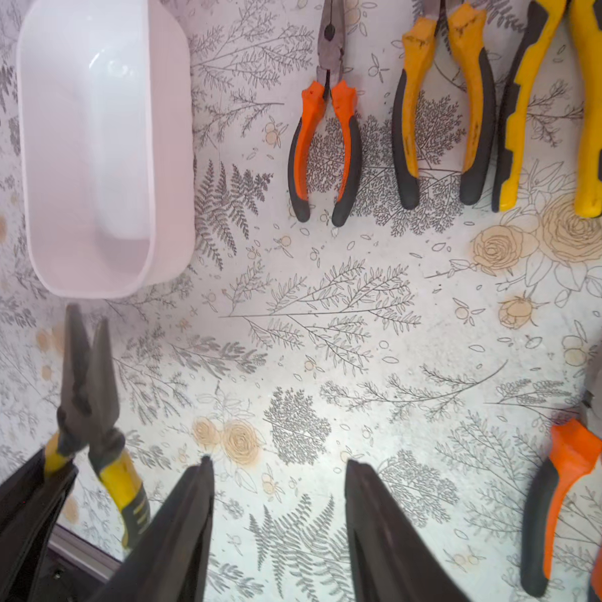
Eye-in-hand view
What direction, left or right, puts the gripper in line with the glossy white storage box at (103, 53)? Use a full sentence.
With the gripper as reference, the glossy white storage box at (103, 53) sits to the left.
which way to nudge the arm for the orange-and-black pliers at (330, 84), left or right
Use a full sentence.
From the hand's current position, the orange-and-black pliers at (330, 84) is to the right.
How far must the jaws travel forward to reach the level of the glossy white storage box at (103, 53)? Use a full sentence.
Counting only the direction the gripper points, the glossy white storage box at (103, 53) is ahead of the jaw tips by 344 mm.
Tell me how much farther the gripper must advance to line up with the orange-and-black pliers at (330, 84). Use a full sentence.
The forward distance from the fingertips along the tool axis to the orange-and-black pliers at (330, 84) is 218 mm.
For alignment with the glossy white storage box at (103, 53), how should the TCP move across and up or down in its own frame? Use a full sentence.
The alignment correction needed for the glossy white storage box at (103, 53) in gripper coordinates is 178 mm to the left and 140 mm up.
